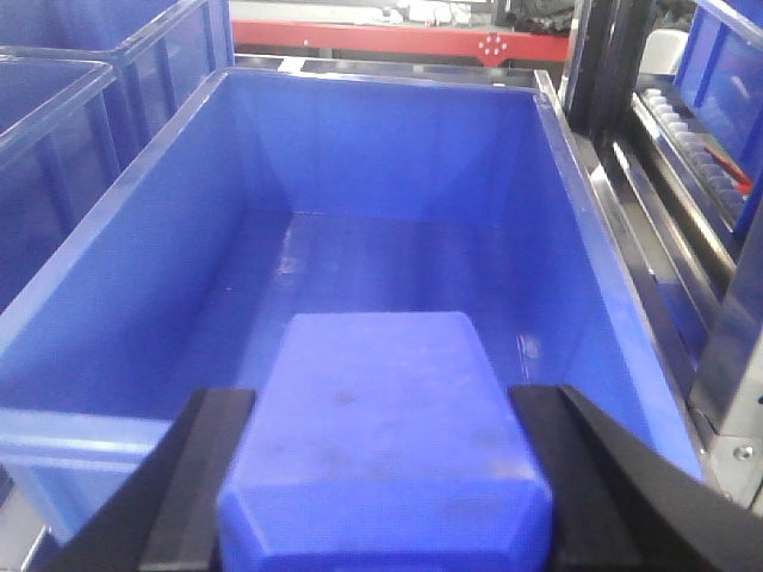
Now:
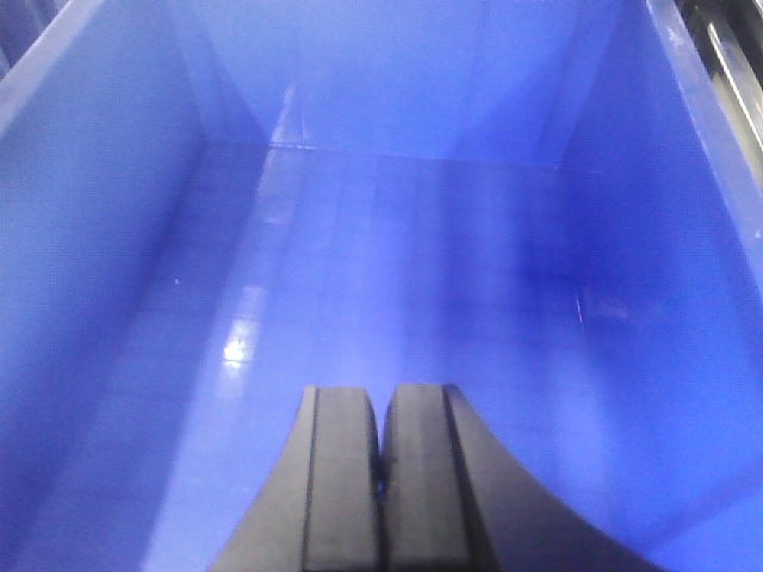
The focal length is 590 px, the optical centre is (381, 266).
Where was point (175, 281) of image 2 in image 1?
[229, 289]
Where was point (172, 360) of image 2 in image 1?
[227, 336]
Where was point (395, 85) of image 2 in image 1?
[382, 168]
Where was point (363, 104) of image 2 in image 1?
[360, 181]
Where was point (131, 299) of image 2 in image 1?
[201, 297]
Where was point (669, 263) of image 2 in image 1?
[548, 250]
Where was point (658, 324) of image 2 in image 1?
[545, 288]
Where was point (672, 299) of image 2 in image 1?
[550, 269]
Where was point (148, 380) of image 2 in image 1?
[211, 347]
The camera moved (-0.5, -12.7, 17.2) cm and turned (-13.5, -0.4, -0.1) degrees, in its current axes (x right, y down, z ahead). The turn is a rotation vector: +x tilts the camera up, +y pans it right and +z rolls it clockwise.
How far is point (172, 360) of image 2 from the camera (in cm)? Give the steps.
Match in image 1: (227, 336)
Lens distortion: small
With the camera's turn undone = (227, 336) rotated by (13.5, 0.4, 0.1) degrees = (231, 196)
Shift in y = 196 - 360 = -164 px
Pixels from centre = 196 - 266 = -70 px
Depth = (focal length × move down - pixels from centre × move ahead) / shift = (590 × (-12.7) - (-70) × 17.2) / (-164) = (-7493 - (-1204)) / (-164) = -6289 / (-164) = 38.3 cm
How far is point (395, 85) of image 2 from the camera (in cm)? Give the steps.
Match in image 1: (382, 168)
Lens distortion: small
With the camera's turn undone = (382, 168) rotated by (13.5, 0.4, 0.1) degrees = (387, 16)
Shift in y = 16 - 85 = -69 px
Pixels from centre = 16 - 266 = -250 px
Depth = (focal length × move down - pixels from centre × move ahead) / shift = (590 × (-12.7) - (-250) × 17.2) / (-69) = (-7493 - (-4300)) / (-69) = -3193 / (-69) = 46.3 cm
